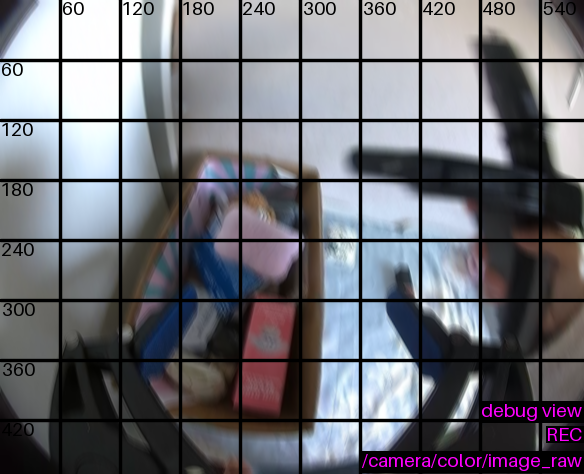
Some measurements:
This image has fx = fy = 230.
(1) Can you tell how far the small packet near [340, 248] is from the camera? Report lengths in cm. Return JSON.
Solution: {"result_cm": 38.2}
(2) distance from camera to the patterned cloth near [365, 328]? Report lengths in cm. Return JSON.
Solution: {"result_cm": 32.4}
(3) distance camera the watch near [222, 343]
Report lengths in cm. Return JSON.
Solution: {"result_cm": 22.0}
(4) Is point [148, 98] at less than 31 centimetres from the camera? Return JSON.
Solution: {"result": true}
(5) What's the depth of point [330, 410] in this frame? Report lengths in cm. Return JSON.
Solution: {"result_cm": 24.3}
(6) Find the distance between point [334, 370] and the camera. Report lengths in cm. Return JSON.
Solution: {"result_cm": 28.4}
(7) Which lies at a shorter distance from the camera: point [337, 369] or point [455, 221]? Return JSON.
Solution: {"result": "point [337, 369]"}
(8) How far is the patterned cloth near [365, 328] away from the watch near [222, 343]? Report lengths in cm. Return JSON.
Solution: {"result_cm": 22.1}
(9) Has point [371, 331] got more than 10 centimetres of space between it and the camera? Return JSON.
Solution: {"result": true}
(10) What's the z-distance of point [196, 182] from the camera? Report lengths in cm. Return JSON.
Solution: {"result_cm": 28.2}
